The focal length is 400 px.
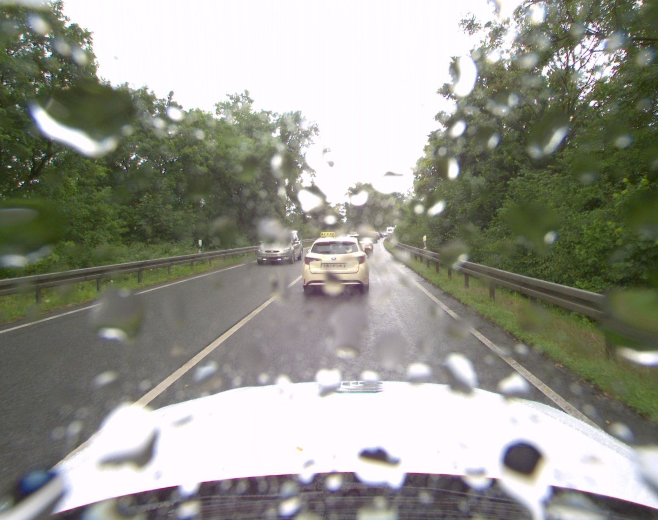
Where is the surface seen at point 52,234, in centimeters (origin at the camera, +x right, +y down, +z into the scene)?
(-952, -91, 1407)

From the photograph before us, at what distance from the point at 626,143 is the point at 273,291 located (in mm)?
9751

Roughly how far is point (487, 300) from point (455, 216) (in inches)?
409

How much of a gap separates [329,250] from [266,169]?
26.3 meters

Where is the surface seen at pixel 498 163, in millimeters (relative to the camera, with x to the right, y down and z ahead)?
(8177, -4602, 18410)

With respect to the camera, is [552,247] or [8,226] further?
[8,226]

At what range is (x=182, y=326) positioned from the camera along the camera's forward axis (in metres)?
6.76

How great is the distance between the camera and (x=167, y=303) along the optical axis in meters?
9.16

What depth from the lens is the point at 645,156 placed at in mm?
9407

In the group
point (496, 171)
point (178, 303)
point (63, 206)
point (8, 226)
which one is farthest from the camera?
point (496, 171)

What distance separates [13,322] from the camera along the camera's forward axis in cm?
755

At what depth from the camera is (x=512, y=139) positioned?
59.0 feet

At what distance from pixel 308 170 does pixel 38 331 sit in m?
63.4

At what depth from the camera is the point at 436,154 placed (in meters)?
20.6

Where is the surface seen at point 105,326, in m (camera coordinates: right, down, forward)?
(-3.83, 1.11, 7.08)

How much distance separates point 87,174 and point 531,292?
22.8 meters

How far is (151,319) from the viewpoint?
7.43 m

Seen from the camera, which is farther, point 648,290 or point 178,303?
point 178,303

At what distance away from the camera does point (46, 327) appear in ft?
23.4

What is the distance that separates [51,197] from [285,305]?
33.0 feet

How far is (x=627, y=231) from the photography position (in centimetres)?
604

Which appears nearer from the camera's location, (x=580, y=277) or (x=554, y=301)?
(x=554, y=301)

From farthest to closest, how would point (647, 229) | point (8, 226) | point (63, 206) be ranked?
point (63, 206) > point (8, 226) > point (647, 229)
